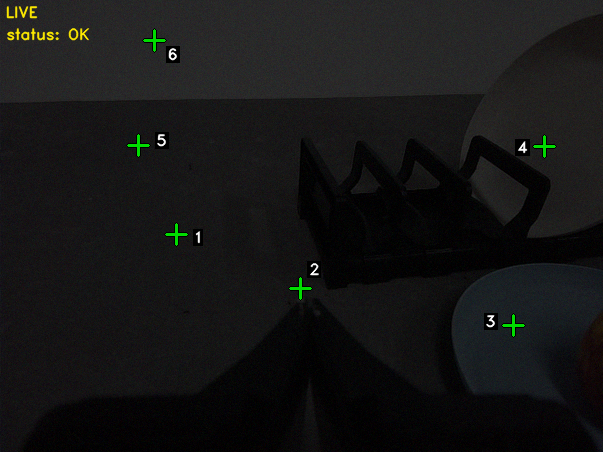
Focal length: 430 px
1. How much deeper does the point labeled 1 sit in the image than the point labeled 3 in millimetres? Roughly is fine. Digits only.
75
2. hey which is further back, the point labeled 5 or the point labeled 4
point labeled 5
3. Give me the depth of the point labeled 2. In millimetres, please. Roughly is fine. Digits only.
324
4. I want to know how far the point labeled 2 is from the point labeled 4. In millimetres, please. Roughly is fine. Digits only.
265
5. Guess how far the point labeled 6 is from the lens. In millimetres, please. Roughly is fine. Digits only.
670
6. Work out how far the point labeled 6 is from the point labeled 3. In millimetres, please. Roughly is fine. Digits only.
643
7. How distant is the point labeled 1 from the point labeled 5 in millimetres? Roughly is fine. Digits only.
218
